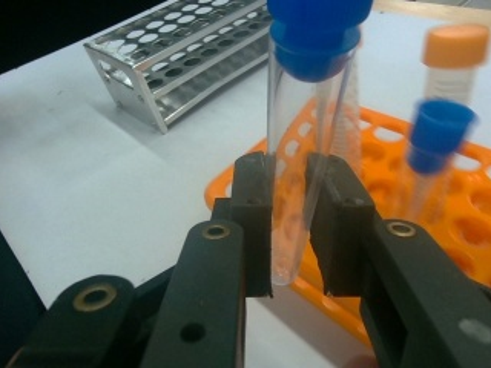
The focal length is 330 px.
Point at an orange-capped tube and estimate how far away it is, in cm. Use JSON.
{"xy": [456, 43], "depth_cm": 11.3}
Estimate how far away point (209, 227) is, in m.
0.076
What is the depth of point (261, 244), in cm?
7.9
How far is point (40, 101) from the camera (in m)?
0.423
